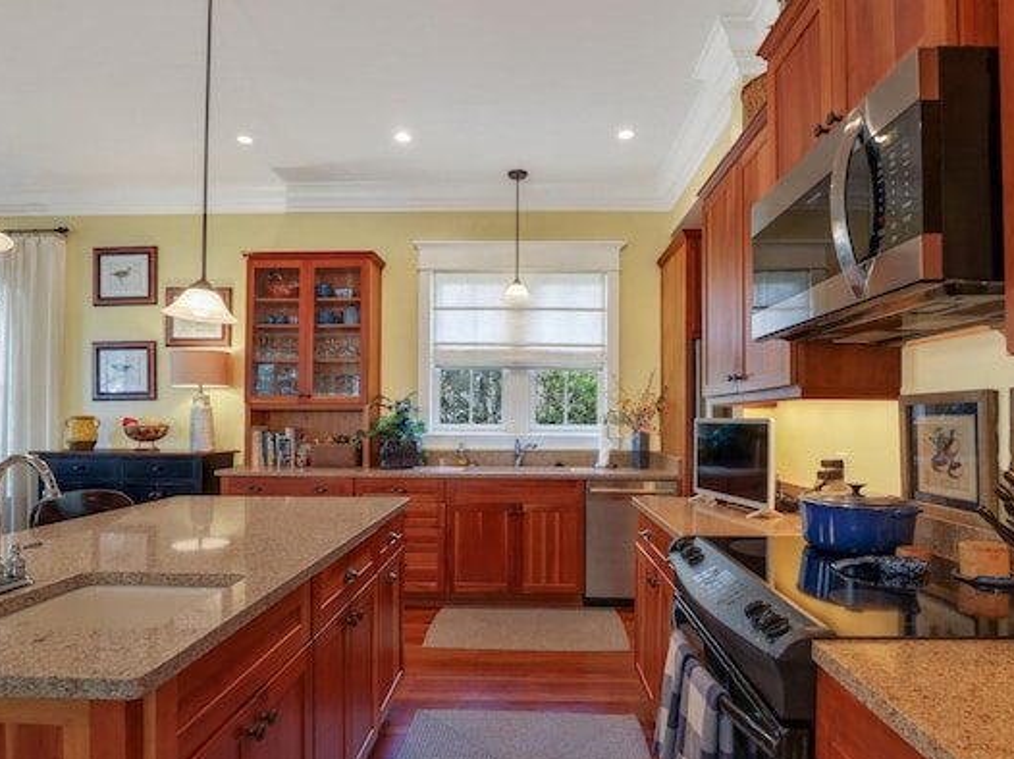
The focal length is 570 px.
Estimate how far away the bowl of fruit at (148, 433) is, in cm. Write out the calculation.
Edge pixels: (121, 426), (170, 429)
True size ≈ 35.9 cm
Size in pixels = sqrt((170 - 121)^2 + (429 - 426)^2) = 49 px
Distance = focal length * true size / size in pixels = 570 * 35.9 / 49 = 417.6 cm
